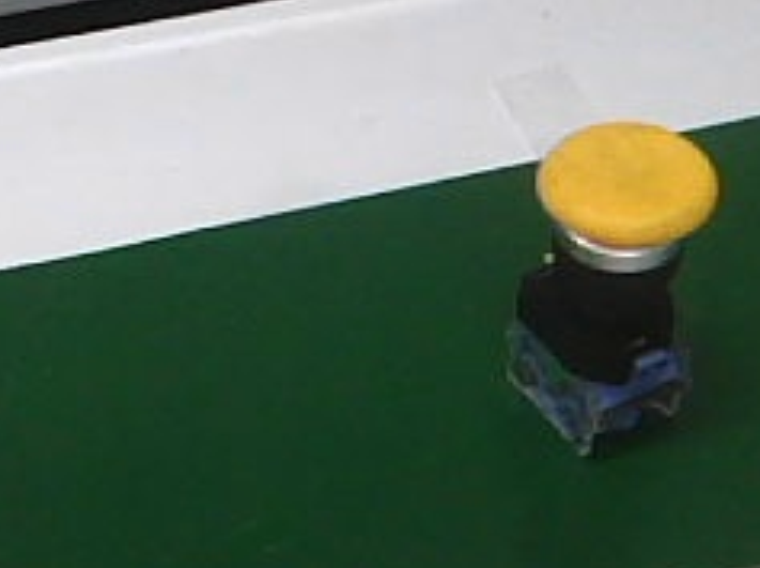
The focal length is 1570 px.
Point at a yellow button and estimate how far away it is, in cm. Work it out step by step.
Position in the image: (623, 184)
Endpoints: (537, 186), (716, 186)
Apparent span = 716 - 537 = 179 px
True span ≈ 3.7 cm
Depth = focal length * true span / apparent span = 1570 * 3.7 / 179 = 32.5 cm
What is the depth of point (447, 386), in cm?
40.3
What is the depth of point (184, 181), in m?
0.569
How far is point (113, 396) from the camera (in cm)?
41.0
